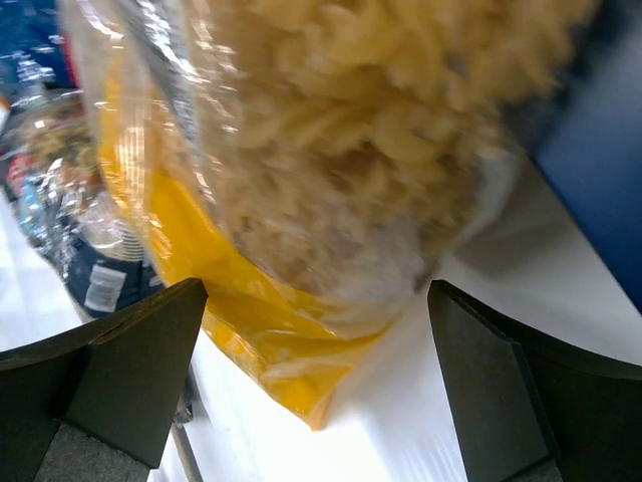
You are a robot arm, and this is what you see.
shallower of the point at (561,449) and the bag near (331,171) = point at (561,449)
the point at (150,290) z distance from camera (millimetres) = 287
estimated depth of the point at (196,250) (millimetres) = 144
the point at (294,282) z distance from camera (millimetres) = 124
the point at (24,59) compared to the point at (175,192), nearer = point at (175,192)
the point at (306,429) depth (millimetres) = 228
